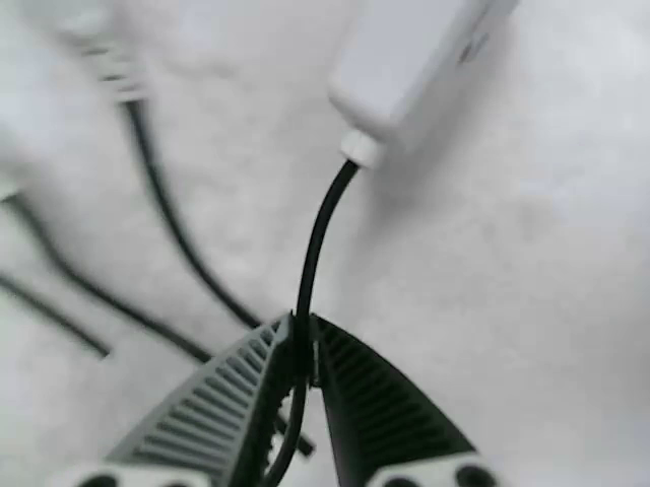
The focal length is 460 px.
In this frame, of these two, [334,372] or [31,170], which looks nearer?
[334,372]

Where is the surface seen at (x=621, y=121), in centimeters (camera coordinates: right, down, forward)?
(8.0, -3.1, 12.2)

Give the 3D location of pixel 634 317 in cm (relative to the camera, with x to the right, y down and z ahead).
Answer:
(10.0, 2.5, 14.4)

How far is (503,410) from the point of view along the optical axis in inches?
6.33

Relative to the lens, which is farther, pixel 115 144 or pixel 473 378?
pixel 473 378

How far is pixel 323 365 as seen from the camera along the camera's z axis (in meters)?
0.114

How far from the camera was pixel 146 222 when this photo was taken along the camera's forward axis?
0.139 meters

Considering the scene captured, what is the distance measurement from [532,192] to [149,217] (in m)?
0.111

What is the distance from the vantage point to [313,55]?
4.62 inches

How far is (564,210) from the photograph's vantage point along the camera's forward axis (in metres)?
0.132

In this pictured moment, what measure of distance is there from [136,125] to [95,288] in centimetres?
5.7

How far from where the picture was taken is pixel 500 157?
127 millimetres

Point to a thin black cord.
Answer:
(317, 237)

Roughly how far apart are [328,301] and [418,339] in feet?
0.106

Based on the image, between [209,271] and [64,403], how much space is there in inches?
3.25

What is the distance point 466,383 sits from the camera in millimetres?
157

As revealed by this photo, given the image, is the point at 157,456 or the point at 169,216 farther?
the point at 169,216

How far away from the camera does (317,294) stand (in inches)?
5.74
